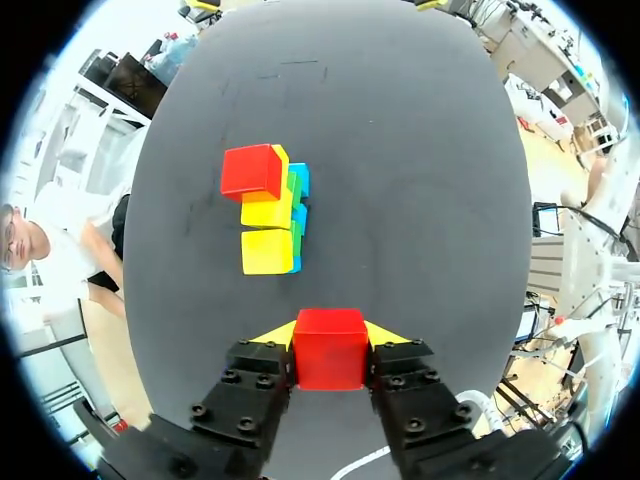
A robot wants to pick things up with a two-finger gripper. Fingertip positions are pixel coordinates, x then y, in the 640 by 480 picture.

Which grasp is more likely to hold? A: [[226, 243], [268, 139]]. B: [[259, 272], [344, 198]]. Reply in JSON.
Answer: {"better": "A", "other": "slips"}

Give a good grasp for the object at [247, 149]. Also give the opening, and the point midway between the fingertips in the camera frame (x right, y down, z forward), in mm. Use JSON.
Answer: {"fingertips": [[218, 199], [312, 189]], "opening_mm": 73, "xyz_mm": [-48, -36, 141]}

